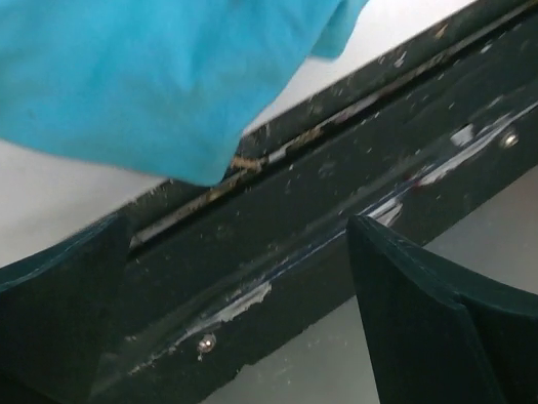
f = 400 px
Question: Camera distance of the cloth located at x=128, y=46? Give it in cm. Answer in JSON.
Answer: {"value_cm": 14.4}

Question: Is the gripper to the left of the cloth in the image? Answer in JSON.
Answer: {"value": false}

